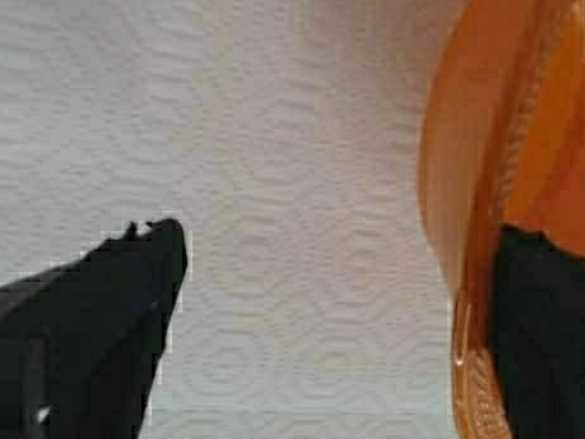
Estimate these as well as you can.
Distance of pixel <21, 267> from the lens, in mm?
214 mm
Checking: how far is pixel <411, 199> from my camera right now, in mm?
244 mm
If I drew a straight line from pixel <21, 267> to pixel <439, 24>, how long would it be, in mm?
127 mm
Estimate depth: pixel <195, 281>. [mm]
233 mm
